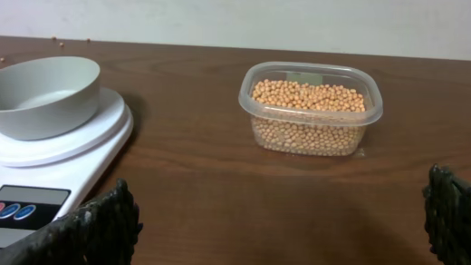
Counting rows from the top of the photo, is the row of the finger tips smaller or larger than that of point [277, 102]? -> Larger.
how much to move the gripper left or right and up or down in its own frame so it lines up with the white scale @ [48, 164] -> 224 millimetres to the left, then 107 millimetres down.
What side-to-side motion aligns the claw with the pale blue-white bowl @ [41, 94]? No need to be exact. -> 283 millimetres to the left.
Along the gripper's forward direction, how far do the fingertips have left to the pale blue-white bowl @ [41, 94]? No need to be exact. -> 251 millimetres.
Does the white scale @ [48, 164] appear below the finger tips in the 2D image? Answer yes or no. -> No.
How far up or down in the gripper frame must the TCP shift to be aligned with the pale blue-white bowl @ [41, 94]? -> 70 millimetres down.
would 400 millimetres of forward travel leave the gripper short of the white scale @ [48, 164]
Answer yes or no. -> No.
